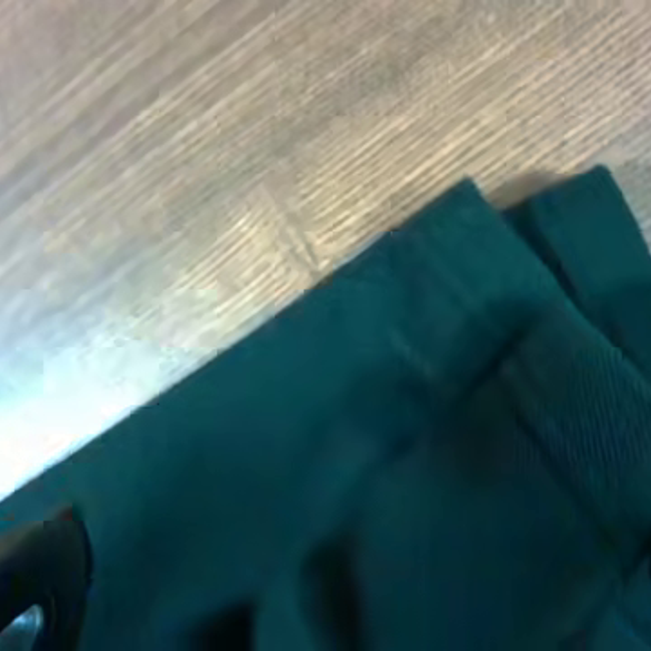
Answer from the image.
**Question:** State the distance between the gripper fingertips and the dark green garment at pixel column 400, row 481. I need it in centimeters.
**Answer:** 5.4 centimeters

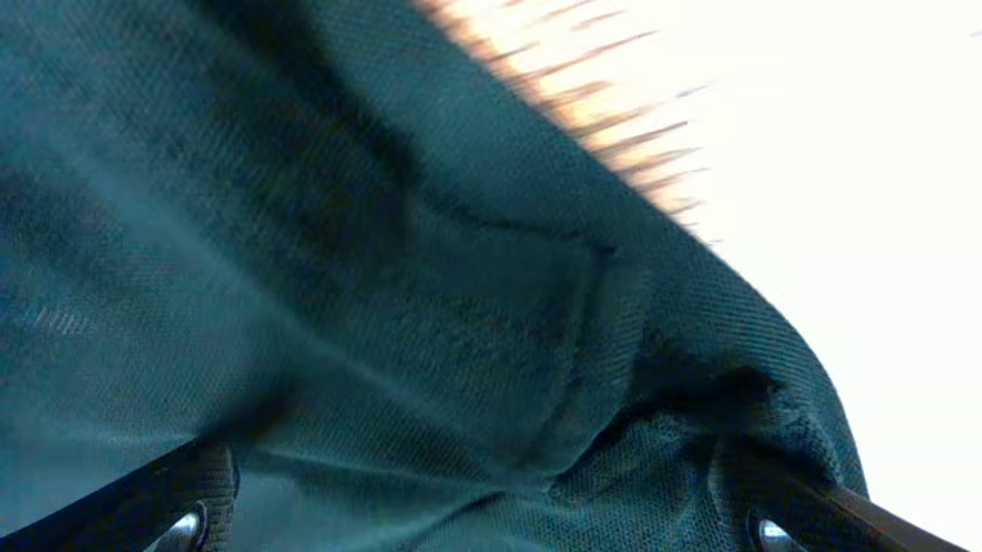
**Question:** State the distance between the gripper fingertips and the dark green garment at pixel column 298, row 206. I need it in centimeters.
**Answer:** 5.7 centimeters

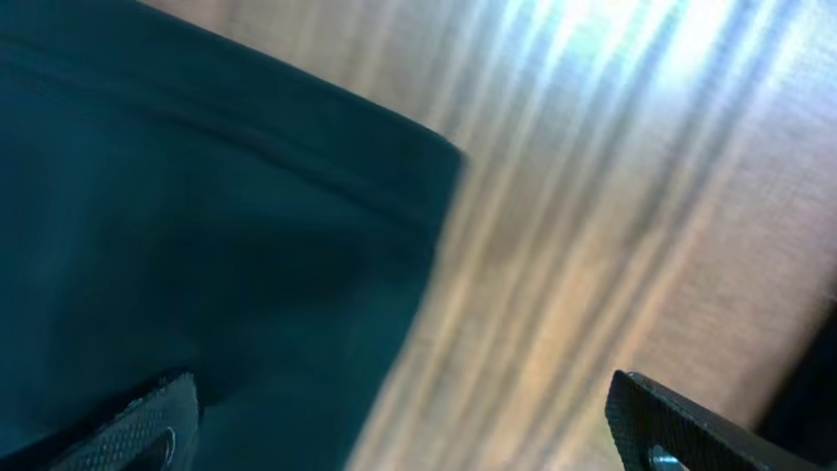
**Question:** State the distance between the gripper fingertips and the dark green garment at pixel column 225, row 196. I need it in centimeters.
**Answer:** 6.1 centimeters

